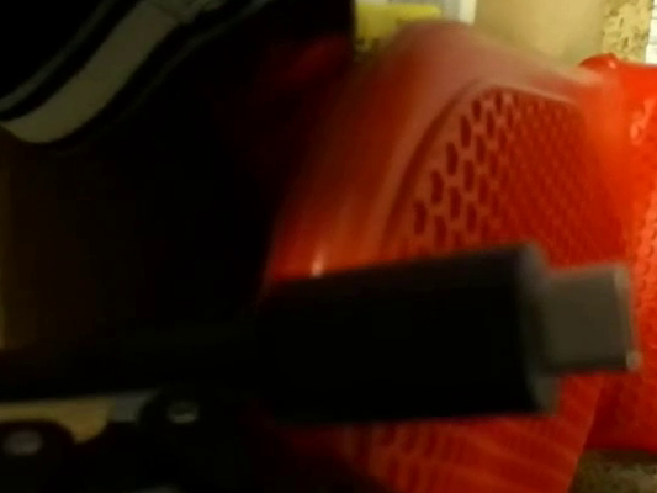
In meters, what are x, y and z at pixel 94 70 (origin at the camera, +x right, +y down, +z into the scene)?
(-0.065, -0.049, 0.250)

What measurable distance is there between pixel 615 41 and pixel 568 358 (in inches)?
12.20

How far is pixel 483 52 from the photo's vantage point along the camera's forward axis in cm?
17.2

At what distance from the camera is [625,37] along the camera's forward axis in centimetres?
38.2

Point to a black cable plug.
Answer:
(407, 334)

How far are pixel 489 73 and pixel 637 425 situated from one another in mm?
191

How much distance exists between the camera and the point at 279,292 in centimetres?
12.0

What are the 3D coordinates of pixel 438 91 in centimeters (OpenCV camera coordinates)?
(1.9, -2.7, 15.6)

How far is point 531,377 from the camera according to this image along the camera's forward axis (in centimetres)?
10.4

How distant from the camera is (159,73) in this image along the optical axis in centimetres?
26.3

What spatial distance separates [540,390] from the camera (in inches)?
4.14

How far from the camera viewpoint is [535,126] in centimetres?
19.2

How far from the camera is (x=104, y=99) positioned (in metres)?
0.256
